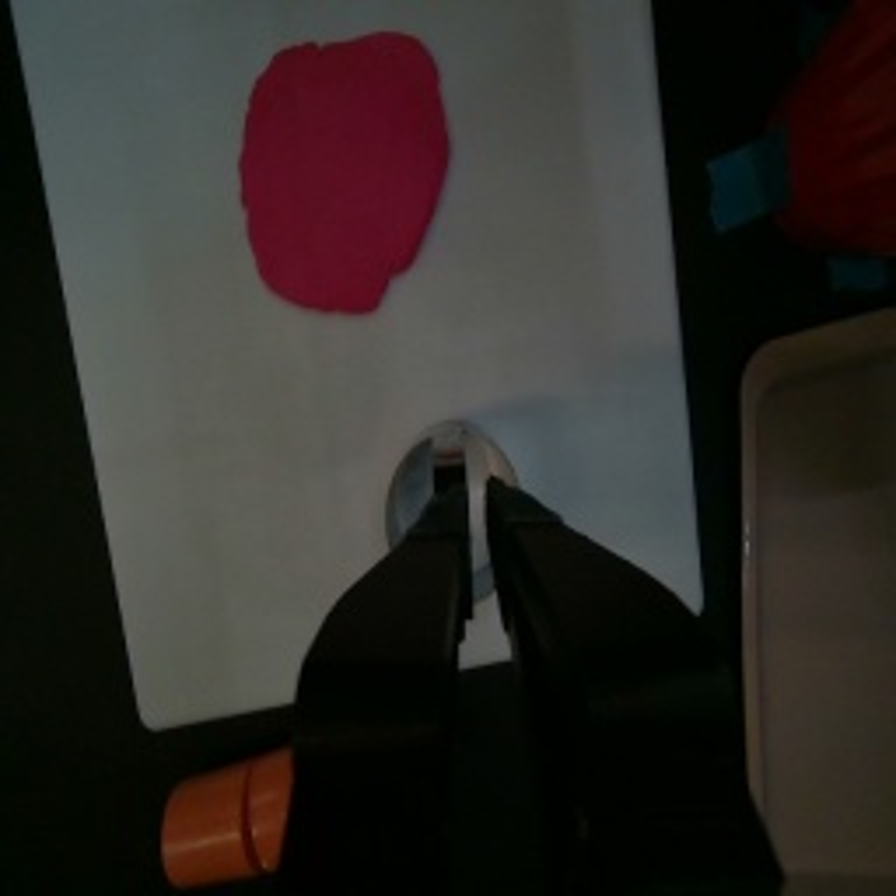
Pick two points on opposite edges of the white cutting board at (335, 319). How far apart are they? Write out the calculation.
True size: about 27.3 cm
Edge pixels: (77, 366), (670, 260)
Apparent size = sqrt((670 - 77)^2 + (366 - 260)^2) = 602 px
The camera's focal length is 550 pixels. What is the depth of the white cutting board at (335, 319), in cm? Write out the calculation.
Distance = focal length * true size / apparent size = 550 * 27.3 / 602 = 24.9 cm
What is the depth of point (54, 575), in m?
0.258
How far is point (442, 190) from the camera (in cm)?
24.3
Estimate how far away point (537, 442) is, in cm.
25.0
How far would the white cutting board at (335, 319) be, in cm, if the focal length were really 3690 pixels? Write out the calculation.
Distance = focal length * true size / apparent size = 3690 * 27.3 / 602 = 167.3 cm
